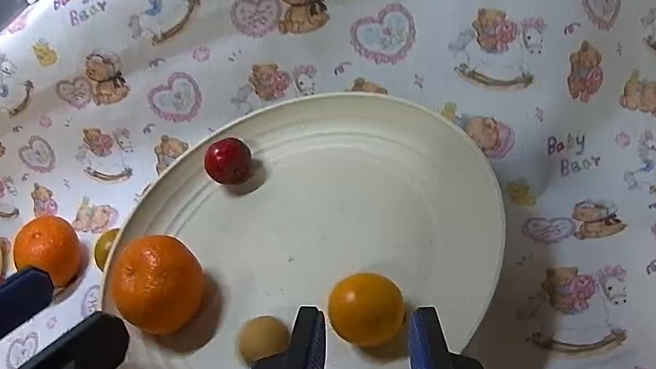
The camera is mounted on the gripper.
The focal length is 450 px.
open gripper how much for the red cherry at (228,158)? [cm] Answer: 2.6 centimetres.
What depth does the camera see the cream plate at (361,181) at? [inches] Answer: 9.1 inches.
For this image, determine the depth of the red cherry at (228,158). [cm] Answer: 23.6 centimetres.
